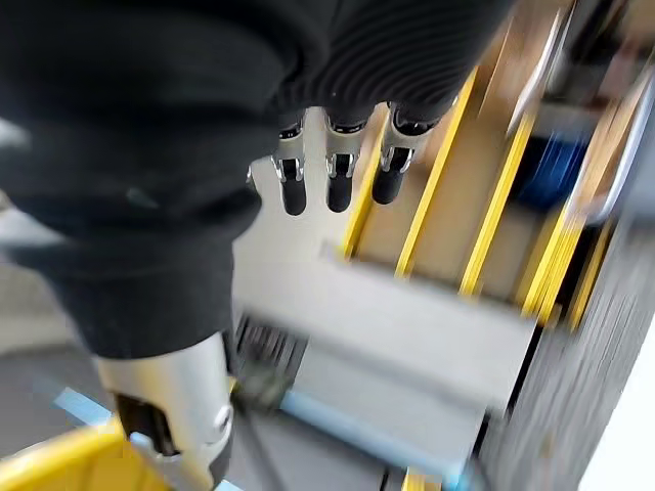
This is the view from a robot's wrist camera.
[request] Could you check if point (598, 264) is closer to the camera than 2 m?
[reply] Yes.
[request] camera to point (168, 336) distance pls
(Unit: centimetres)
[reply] Around 6.2 cm.
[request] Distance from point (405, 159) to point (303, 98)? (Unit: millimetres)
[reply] Around 86 mm.
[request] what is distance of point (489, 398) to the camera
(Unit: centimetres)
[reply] Around 163.7 cm.
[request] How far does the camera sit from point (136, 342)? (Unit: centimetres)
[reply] Around 6.1 cm.
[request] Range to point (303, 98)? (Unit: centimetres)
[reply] Around 7.0 cm.
